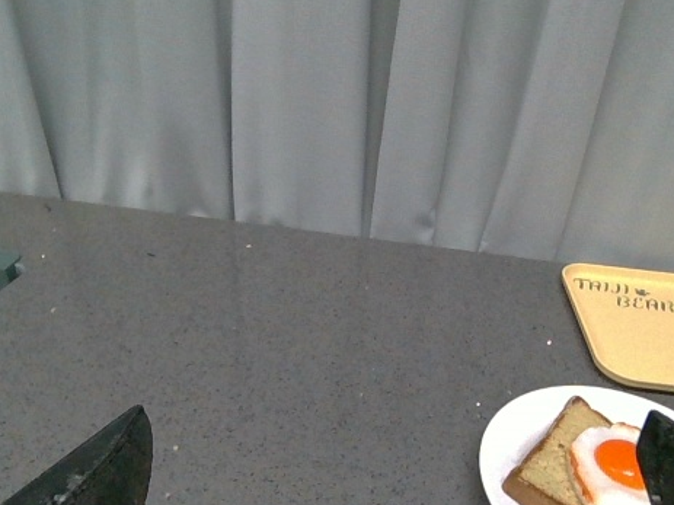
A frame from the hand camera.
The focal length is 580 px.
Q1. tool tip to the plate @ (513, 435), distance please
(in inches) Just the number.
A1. 14.3

